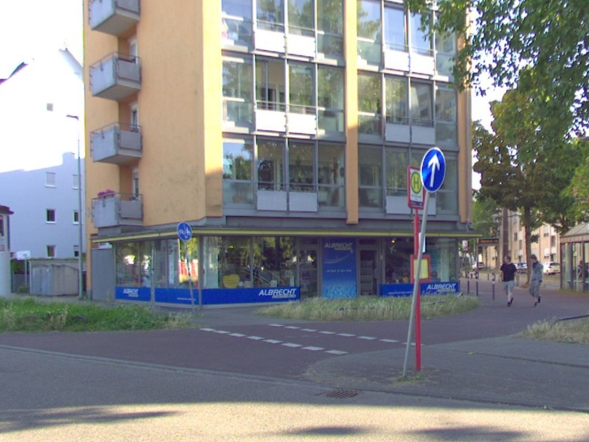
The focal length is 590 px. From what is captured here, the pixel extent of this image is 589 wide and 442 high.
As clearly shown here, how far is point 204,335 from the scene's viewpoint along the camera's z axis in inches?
566

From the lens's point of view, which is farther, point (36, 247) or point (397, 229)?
point (36, 247)

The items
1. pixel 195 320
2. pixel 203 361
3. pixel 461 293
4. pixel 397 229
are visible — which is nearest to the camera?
pixel 203 361

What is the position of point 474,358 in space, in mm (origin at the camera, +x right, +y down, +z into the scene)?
(3103, 2299, 9840)

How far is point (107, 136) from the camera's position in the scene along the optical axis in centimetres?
2565

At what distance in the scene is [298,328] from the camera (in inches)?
601

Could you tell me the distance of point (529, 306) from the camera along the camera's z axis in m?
19.7

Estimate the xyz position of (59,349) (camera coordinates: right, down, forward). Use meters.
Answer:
(-4.66, 2.53, 12.51)

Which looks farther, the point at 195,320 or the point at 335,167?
the point at 335,167

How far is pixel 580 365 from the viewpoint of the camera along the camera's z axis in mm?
8676

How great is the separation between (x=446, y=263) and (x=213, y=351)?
15.4 m

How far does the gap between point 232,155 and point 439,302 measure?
912 cm

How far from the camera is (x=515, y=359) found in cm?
947

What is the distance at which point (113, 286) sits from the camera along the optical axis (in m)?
27.1

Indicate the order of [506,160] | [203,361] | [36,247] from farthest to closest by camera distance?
1. [36,247]
2. [506,160]
3. [203,361]

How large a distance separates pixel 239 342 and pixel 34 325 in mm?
6320

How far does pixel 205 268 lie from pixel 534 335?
501 inches

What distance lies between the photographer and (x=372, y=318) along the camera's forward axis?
17098 mm

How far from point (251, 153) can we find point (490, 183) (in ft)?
48.4

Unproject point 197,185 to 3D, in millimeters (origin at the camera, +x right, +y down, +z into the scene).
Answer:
(-3370, -1195, 21920)

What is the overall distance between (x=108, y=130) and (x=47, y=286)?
10.3 meters

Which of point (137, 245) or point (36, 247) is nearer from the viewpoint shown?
point (137, 245)

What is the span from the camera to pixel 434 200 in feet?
76.7
